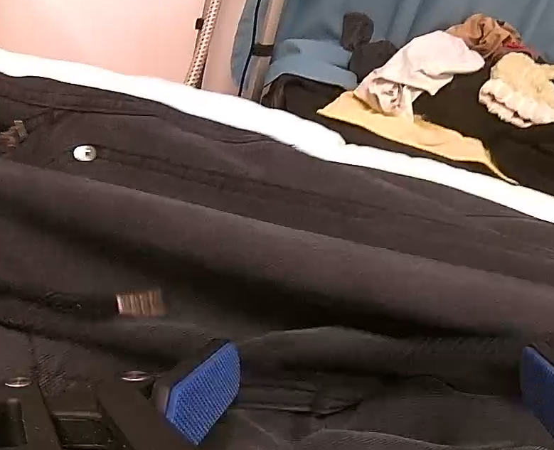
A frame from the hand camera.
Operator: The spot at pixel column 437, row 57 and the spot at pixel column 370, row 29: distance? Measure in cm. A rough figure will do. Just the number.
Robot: 35
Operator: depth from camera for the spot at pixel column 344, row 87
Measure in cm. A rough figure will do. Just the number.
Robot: 112
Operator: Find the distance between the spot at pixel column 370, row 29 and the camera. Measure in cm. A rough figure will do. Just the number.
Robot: 134
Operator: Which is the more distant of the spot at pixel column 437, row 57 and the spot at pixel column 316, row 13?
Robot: spot at pixel column 316, row 13
